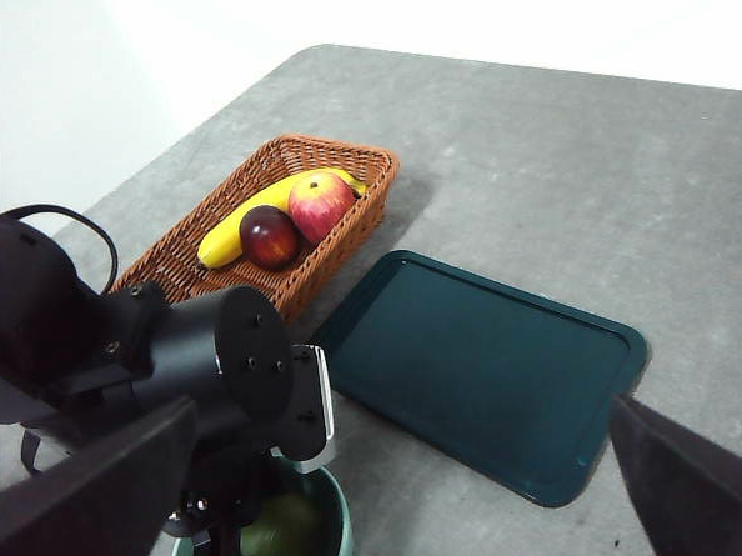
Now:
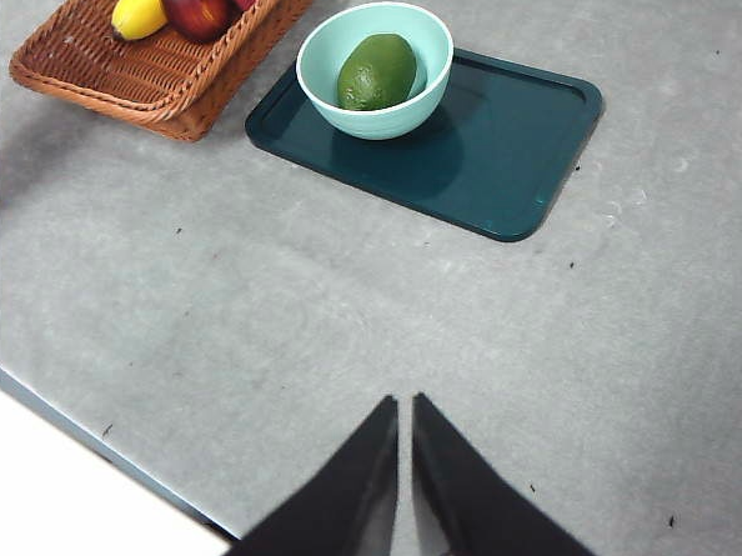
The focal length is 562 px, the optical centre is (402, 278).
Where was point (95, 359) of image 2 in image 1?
out of view
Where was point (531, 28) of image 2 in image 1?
[576, 263]
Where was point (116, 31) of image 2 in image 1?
[200, 262]
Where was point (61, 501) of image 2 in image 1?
out of view
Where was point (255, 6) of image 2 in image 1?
[322, 245]
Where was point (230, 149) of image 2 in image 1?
hidden
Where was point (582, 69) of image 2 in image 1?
[627, 310]
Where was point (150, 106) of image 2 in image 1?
hidden
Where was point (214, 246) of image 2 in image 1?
hidden
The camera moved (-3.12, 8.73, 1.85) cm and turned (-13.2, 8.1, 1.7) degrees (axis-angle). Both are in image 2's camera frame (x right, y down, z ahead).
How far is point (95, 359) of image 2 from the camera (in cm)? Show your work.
Match in image 1: out of view, so can't triangulate
Depth by eye ≈ 40.1 cm
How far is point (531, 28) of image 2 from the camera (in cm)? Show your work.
Match in image 1: (576, 263)
Lens distortion: small
Without the rotation = (576, 263) rotated by (13.2, -8.1, -1.7) degrees = (494, 129)
Parallax in y = 129 - 28 = 101 px
Pixels from centre = 129 - 278 = -149 px
Depth = (focal length * move down - pixels from centre * move ahead) / parallax = (562 * 8.73 - (-149) * 1.85) / 101 = (4906.26 - (-275.65)) / 101 = 5181.91 / 101 = 51.3 cm
